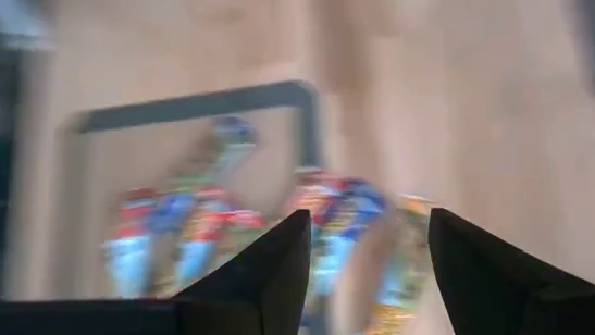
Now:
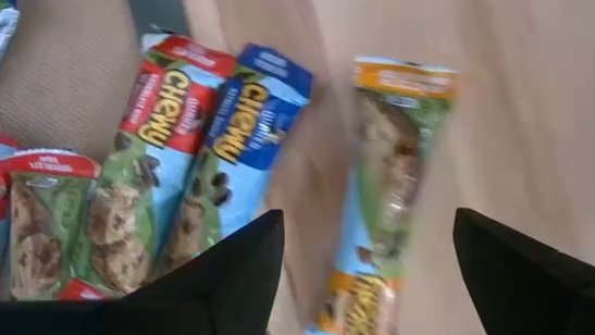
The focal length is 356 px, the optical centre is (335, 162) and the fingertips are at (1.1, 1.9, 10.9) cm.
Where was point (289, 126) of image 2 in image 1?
[370, 222]
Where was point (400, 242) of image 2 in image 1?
[414, 292]
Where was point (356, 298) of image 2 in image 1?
[384, 319]
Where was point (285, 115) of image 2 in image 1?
[368, 216]
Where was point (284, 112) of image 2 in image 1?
[368, 215]
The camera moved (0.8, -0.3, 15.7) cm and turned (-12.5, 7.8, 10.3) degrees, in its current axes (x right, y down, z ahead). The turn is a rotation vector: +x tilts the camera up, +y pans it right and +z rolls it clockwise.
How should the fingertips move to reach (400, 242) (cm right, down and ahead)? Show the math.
Match in image 1: (414, 292)
Lens distortion: small
Without the rotation = (414, 292) rotated by (12.5, -7.8, -10.3) degrees = (375, 197)
Disparity in y = 197 - 242 = -45 px
Pixels from centre = 197 - 162 = 35 px
Depth = (focal length × move down - pixels from centre × move ahead) / disparity = (356 × (-0.3) - 35 × 15.7) / (-45) = (-106.8 - 549.5) / (-45) = -656.3 / (-45) = 14.6 cm
Right of the camera = (x - centre x) × depth / focal length = (400 - 335) × 14.6 / 356 = 2.7 cm
Down from the camera = (y - centre y) × depth / focal length = (242 - 162) × 14.6 / 356 = 3.3 cm
From the fingertips = (right, down, depth) - fingertips = (2.7, 3.3, 14.6) - (1.1, 1.9, 10.9) = (1.6, 1.4, 3.7) cm
If I closed now, would that point be between the fingertips? no
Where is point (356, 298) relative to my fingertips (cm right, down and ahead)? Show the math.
Match in image 1: (384, 319)
Lens distortion: small
Without the rotation = (384, 319) rotated by (12.5, -7.8, -10.3) degrees = (352, 226)
Disparity in y = 226 - 298 = -72 px
Pixels from centre = 226 - 162 = 64 px
Depth = (focal length × move down - pixels from centre × move ahead) / disparity = (356 × (-0.3) - 64 × 15.7) / (-72) = (-106.8 - 1004.8) / (-72) = -1111.6 / (-72) = 15.4 cm
Right of the camera = (x - centre x) × depth / focal length = (356 - 335) × 15.4 / 356 = 0.9 cm
Down from the camera = (y - centre y) × depth / focal length = (298 - 162) × 15.4 / 356 = 5.9 cm
From the fingertips = (right, down, depth) - fingertips = (0.9, 5.9, 15.4) - (1.1, 1.9, 10.9) = (-0.2, 4.0, 4.5) cm
If I closed now, would that point be between the fingertips? no
